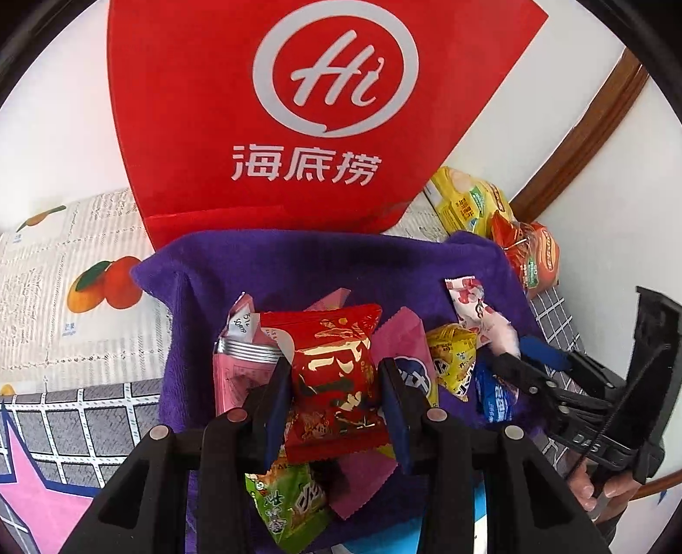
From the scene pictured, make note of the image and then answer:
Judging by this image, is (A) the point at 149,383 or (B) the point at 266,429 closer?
(B) the point at 266,429

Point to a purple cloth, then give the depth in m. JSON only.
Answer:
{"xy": [297, 265], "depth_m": 0.196}

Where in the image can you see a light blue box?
(384, 542)

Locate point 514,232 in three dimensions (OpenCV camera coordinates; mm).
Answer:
(219, -60, 283)

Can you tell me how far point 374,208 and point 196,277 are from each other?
0.144 meters

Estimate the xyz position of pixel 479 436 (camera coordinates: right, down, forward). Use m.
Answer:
(0.044, 0.049, 0.065)

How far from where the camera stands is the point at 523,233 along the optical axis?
0.922ft

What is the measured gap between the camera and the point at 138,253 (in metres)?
0.177

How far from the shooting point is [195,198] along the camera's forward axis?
0.148 meters

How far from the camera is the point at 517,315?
24.8 cm

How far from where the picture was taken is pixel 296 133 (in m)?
0.131

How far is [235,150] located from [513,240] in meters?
0.317

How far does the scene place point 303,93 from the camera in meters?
0.109

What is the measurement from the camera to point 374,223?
232 millimetres

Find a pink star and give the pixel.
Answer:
(46, 512)

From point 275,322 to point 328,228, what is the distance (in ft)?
0.394

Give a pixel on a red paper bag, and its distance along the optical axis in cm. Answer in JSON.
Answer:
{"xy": [297, 105], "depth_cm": 11.5}

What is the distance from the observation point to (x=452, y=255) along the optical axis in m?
0.254

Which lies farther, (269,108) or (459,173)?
(459,173)

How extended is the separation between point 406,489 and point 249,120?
0.251 metres

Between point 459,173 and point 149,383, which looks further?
point 459,173
